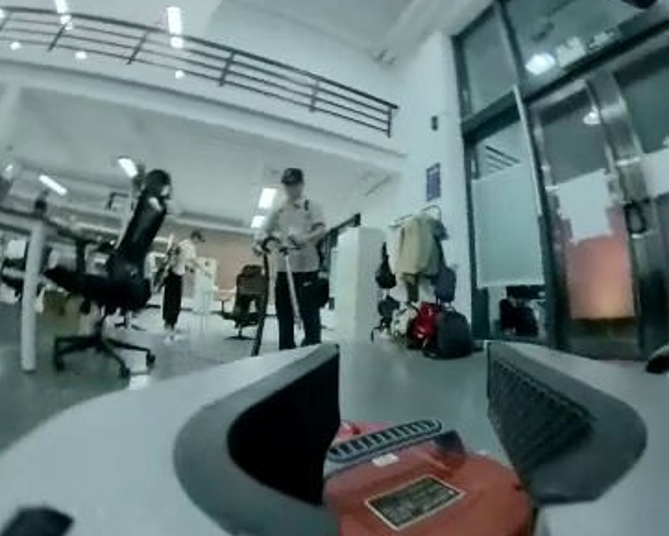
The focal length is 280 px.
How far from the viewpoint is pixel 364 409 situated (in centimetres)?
138.2

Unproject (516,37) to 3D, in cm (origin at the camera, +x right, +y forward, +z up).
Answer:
(212.0, 218.1, 282.8)

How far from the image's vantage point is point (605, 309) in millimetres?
1530

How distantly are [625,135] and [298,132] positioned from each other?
357.8 centimetres

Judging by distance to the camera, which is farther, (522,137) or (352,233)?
(352,233)

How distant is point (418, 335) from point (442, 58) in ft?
12.326

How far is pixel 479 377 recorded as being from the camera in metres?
1.752

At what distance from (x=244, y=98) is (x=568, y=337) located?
4.284 meters

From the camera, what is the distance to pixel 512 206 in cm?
242.0

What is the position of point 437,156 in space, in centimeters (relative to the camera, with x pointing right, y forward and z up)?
(125.1, 311.9, 139.6)

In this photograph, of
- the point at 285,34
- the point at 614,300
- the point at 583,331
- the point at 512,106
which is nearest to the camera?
the point at 614,300

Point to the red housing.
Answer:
[422,525]

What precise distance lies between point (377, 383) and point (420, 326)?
1075 millimetres

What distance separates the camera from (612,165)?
137.4 centimetres

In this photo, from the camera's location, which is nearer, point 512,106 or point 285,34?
point 512,106

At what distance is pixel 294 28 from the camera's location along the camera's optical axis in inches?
145.88

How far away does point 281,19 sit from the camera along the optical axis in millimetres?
3634

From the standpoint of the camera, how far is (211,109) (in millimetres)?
3025
